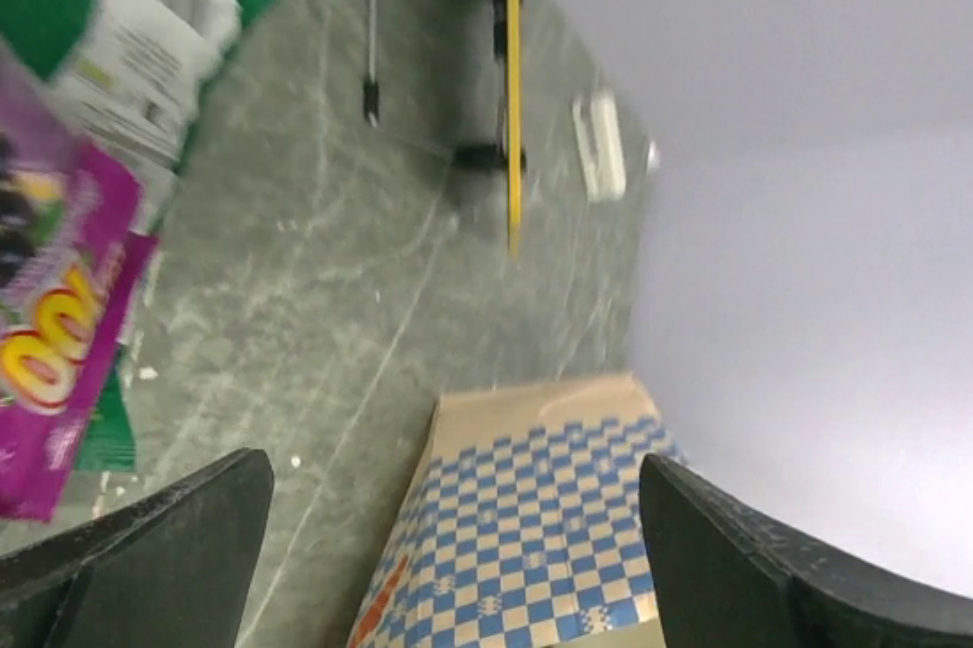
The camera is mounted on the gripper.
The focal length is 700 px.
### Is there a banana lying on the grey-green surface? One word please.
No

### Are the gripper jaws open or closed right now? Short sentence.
The gripper jaws are open.

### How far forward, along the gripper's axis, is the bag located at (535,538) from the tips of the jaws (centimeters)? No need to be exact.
9 centimeters

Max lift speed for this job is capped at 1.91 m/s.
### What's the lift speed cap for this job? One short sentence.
The lift speed is capped at 1.91 m/s.

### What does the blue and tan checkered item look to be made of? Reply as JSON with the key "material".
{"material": "paper"}

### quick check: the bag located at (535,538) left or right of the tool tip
right

